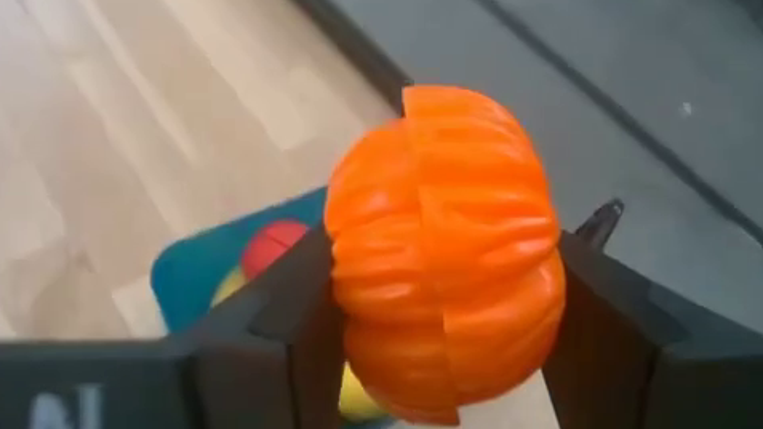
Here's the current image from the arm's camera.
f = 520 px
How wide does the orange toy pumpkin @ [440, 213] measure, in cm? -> 3.6 centimetres.
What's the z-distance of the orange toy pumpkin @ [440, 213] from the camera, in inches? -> 3.2 inches.
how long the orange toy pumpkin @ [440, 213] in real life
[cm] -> 5.6 centimetres.
